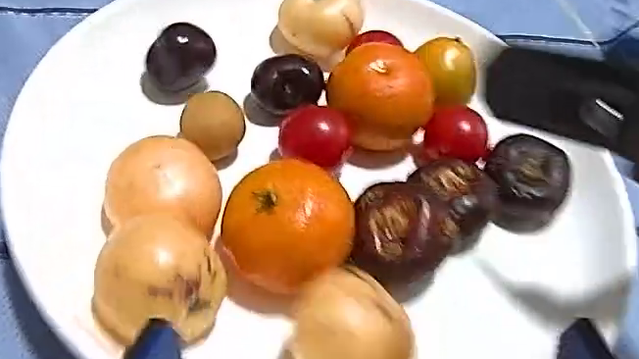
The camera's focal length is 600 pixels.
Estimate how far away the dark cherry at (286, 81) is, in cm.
25.8
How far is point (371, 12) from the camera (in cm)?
31.8
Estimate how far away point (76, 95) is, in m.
0.227
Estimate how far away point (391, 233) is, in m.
0.210
